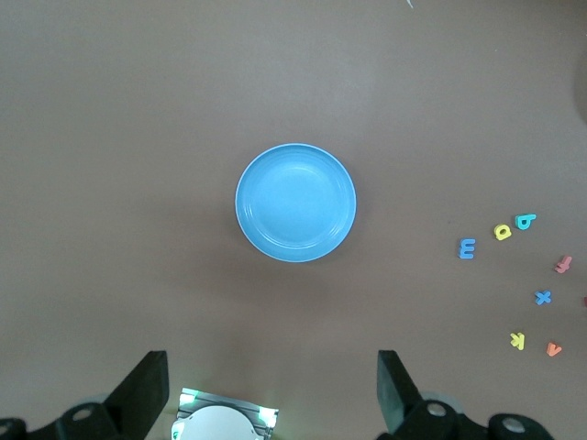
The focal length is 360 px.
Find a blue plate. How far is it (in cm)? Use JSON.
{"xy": [296, 199], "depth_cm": 59.6}
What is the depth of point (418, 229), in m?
0.618
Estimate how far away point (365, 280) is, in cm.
64.1
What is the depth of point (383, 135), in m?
0.580
